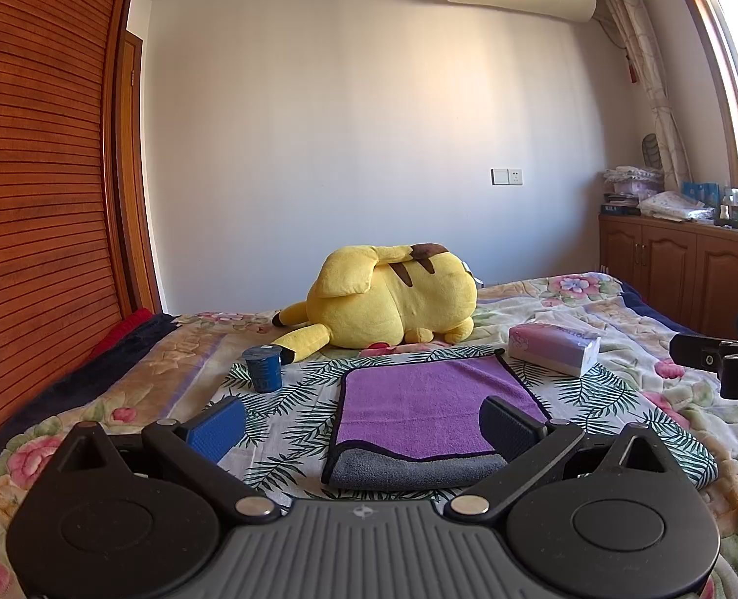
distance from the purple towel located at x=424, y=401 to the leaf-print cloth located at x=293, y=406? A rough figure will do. 8 inches
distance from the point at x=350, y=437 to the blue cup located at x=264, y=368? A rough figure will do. 8 inches
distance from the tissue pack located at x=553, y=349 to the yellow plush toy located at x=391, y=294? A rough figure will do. 14 inches
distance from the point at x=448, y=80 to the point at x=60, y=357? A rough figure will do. 75 inches
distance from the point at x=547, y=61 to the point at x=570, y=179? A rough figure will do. 27 inches
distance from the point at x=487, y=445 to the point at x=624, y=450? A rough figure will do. 14 inches
